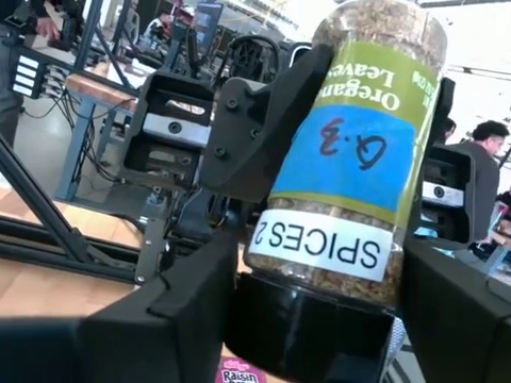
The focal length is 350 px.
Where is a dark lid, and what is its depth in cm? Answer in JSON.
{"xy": [313, 339], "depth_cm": 7.9}
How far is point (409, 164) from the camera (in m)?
0.09
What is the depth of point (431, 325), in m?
0.08
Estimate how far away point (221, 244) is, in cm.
9.5
